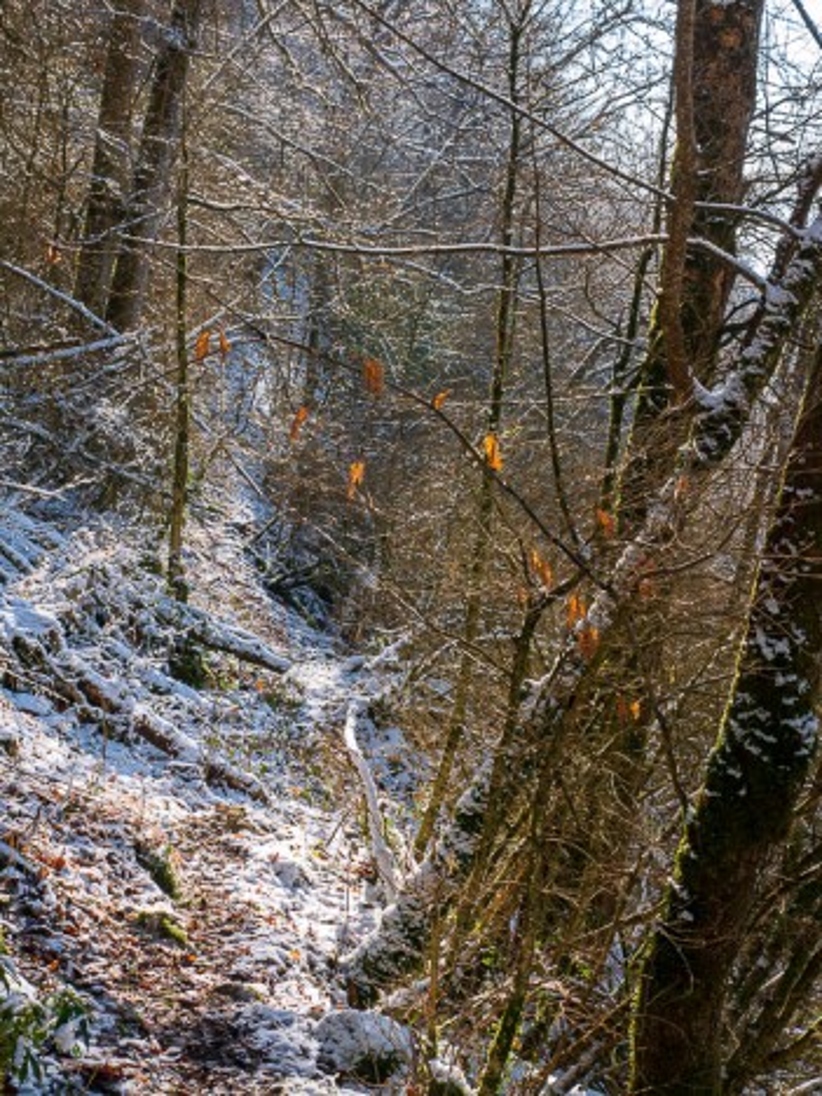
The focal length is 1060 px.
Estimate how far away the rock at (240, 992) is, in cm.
513.3
